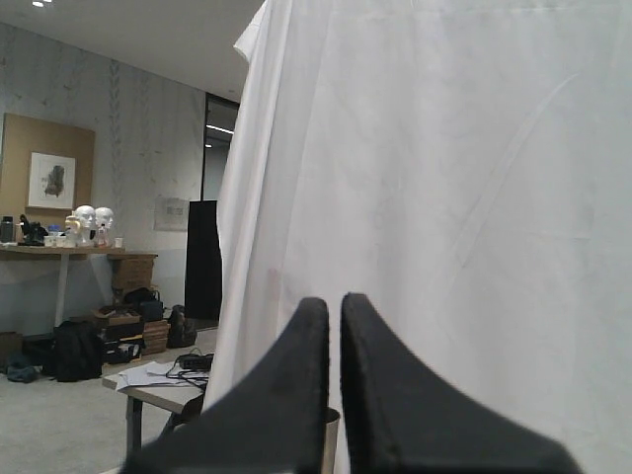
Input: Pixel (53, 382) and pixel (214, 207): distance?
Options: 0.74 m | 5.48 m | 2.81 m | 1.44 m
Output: 2.81 m
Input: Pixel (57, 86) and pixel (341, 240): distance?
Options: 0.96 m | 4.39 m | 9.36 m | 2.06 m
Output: 4.39 m
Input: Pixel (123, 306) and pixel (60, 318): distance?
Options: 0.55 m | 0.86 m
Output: 0.55 m
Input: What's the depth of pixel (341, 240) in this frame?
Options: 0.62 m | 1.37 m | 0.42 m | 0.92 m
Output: 0.92 m
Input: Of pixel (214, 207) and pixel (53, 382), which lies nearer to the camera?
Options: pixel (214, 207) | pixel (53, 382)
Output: pixel (214, 207)
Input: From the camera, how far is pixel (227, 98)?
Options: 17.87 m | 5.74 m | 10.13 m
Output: 5.74 m
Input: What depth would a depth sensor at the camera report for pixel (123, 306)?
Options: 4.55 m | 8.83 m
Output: 4.55 m
